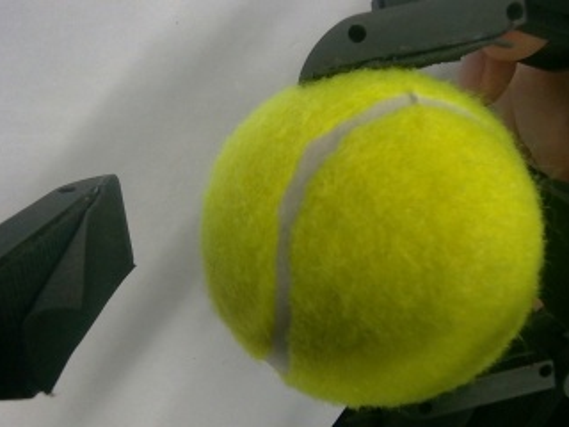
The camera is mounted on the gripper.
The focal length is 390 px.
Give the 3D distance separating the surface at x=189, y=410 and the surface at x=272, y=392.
3.8 cm
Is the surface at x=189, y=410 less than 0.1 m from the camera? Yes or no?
no
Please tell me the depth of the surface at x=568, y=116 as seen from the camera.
12.5 cm
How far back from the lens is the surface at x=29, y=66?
13.1 cm
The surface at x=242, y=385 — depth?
17.7 cm
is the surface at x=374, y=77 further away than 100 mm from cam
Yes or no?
no
